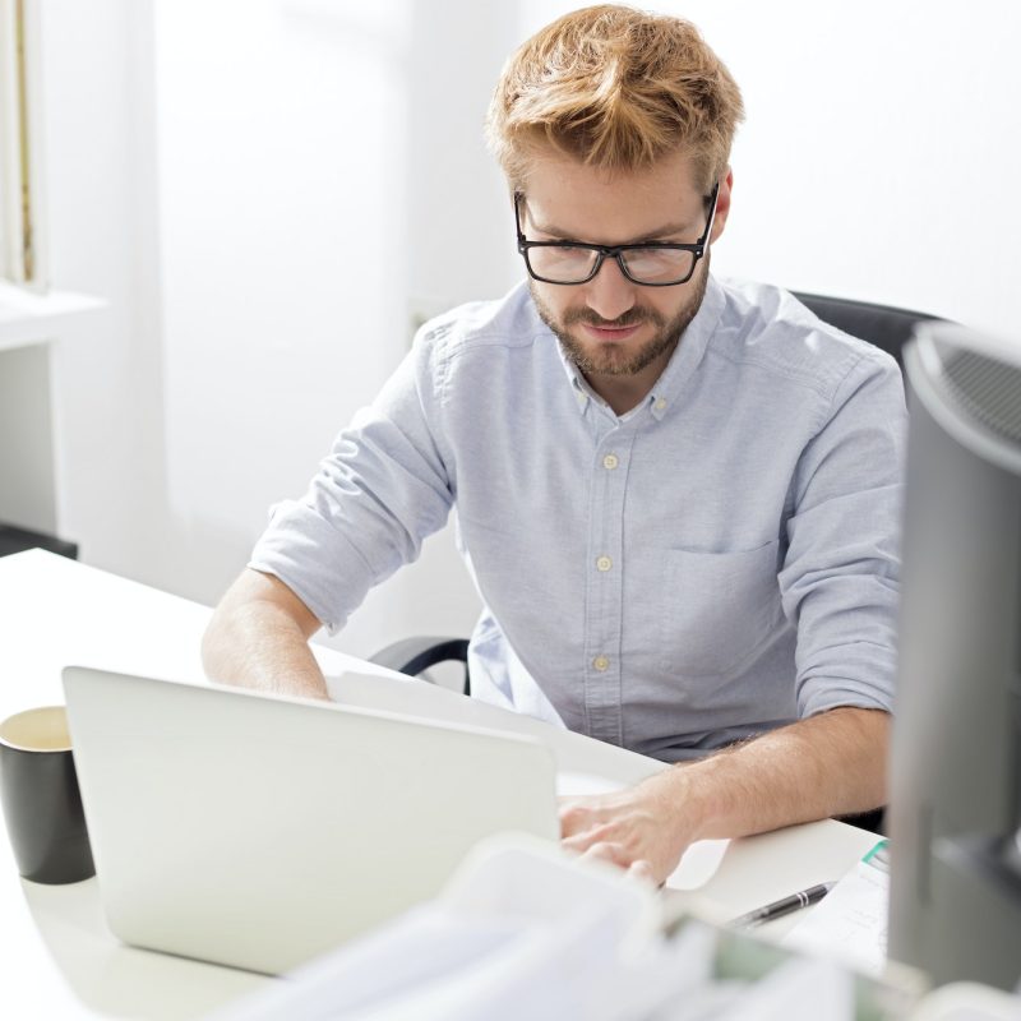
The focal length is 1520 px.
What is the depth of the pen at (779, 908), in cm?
108.7
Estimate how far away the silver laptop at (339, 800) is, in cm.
96.2
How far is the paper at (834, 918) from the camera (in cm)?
107.0
